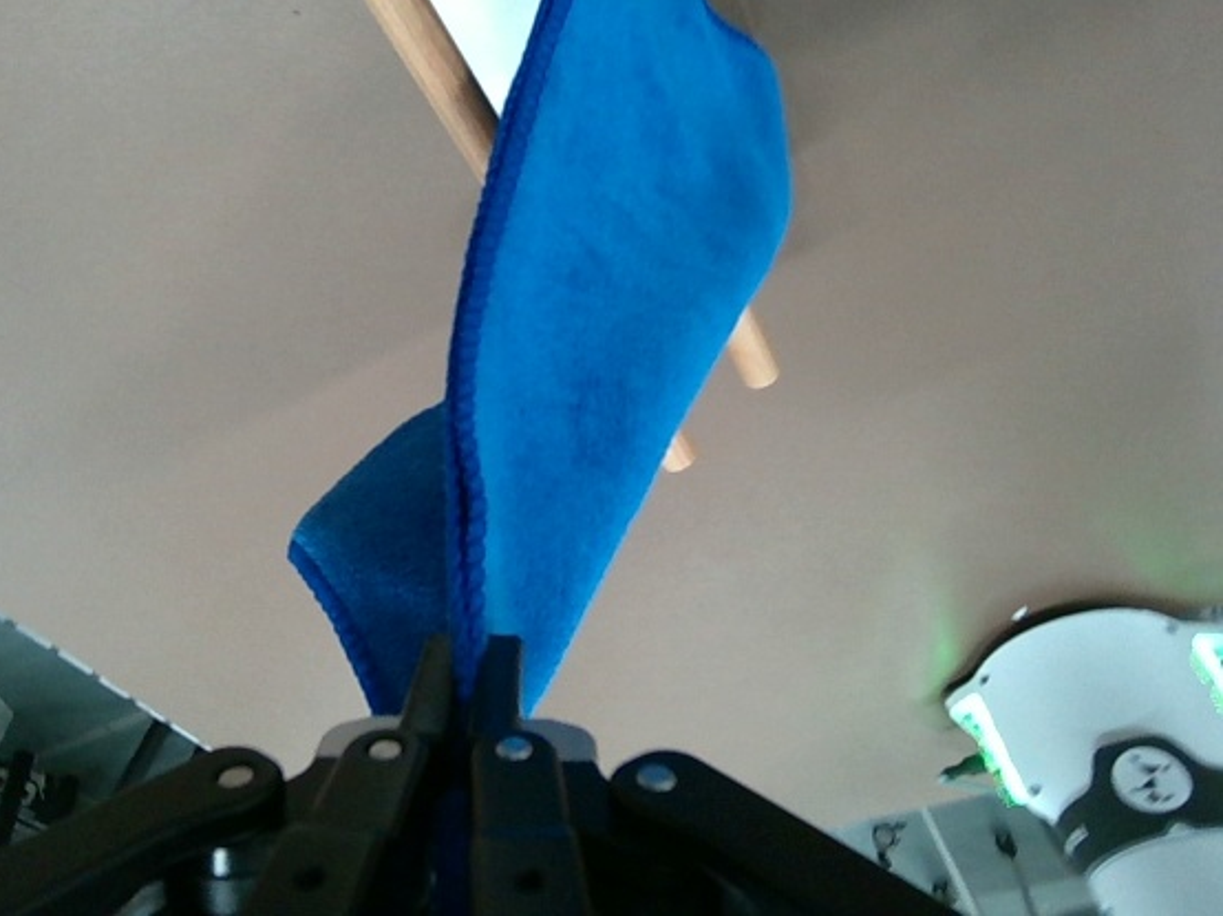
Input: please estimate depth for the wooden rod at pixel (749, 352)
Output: Its depth is about 333 millimeters.
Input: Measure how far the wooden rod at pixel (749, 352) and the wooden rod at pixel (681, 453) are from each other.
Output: Straight line: 48 millimeters.
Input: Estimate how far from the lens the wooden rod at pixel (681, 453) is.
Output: Its depth is about 333 millimeters.
